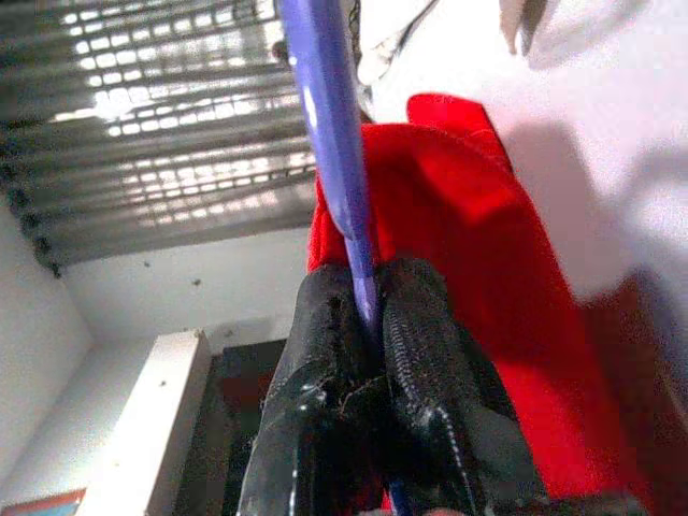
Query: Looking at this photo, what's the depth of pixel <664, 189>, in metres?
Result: Somewhere near 0.121 m.
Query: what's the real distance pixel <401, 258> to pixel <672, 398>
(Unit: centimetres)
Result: Around 10.2 cm.
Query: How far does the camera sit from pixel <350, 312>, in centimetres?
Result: About 7.4 cm.
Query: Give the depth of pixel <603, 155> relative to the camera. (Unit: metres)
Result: The depth is 0.144 m.
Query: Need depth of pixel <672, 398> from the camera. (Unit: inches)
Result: That's 4.9 in.
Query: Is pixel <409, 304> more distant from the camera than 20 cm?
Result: No.
